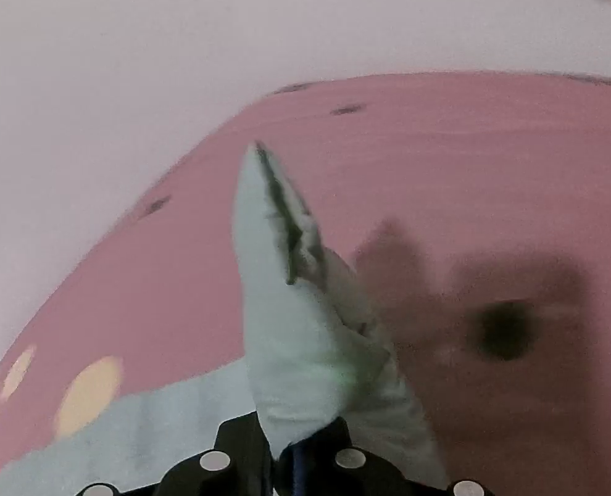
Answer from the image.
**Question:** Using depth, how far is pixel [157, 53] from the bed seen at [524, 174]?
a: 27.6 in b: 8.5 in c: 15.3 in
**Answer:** a

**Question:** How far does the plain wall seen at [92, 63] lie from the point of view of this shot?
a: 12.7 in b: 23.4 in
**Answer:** b

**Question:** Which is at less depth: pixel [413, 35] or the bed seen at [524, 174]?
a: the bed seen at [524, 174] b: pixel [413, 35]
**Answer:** a

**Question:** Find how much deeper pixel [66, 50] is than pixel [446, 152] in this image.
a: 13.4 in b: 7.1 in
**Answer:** b

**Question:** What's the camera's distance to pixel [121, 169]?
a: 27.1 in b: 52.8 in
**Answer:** a

